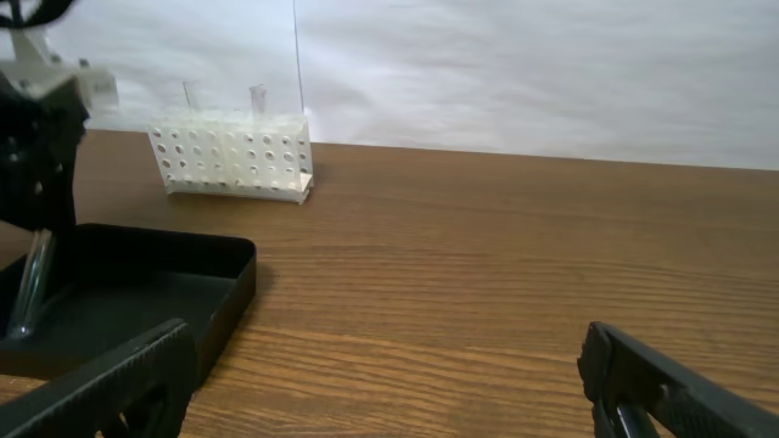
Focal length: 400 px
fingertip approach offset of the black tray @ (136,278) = 8.5 in.
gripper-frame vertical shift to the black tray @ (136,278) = 5.5 in down.
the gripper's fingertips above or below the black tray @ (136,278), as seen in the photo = Below.
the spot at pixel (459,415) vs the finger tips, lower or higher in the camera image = Lower.
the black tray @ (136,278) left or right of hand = Left.
